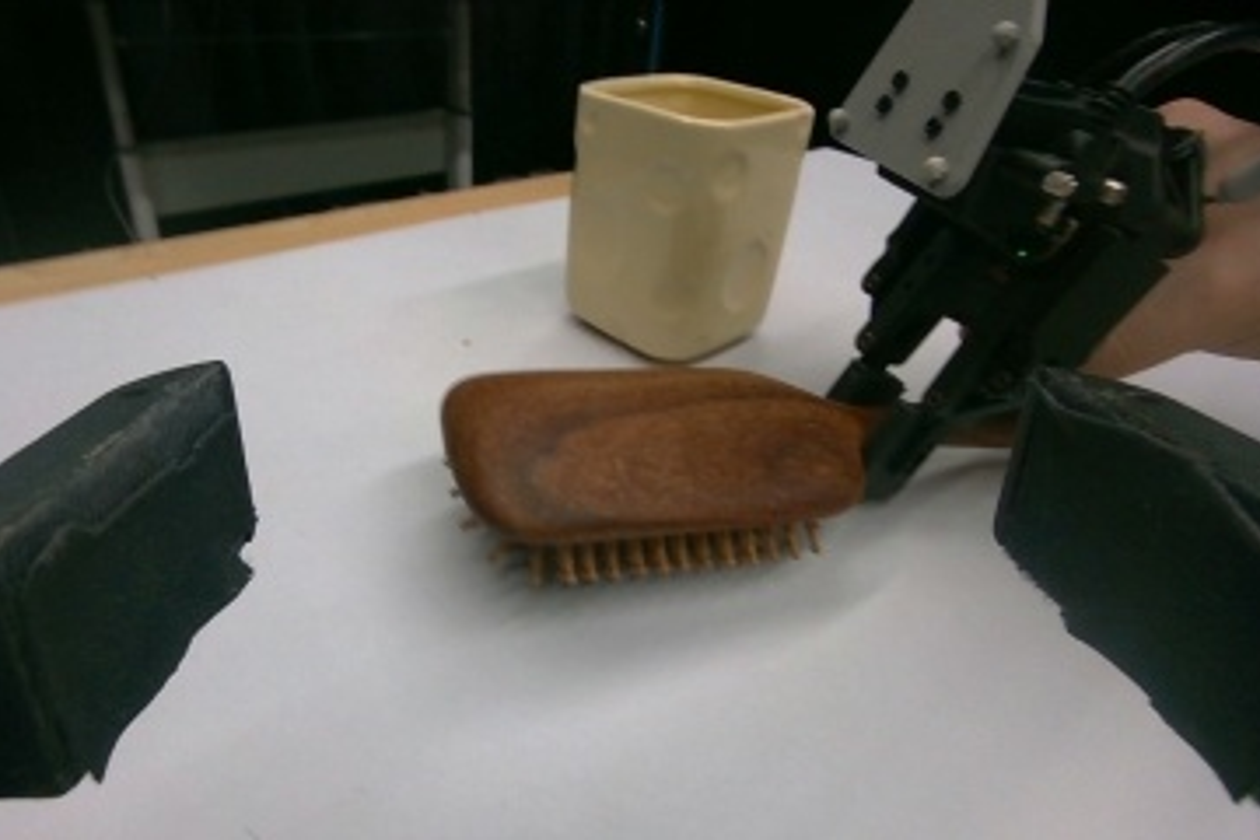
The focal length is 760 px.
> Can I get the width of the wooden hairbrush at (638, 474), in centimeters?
6.5 cm
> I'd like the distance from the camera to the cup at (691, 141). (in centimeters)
28.9 cm
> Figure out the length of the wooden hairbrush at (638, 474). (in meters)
0.124 m
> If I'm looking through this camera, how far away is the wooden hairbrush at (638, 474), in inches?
8.7 in
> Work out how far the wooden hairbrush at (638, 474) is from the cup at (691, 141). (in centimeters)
14.1 cm
